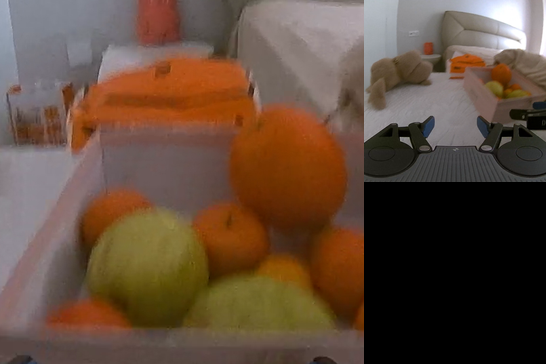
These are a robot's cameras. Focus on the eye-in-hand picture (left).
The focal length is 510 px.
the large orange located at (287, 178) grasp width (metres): 0.073
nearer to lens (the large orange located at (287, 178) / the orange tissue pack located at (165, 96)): large orange
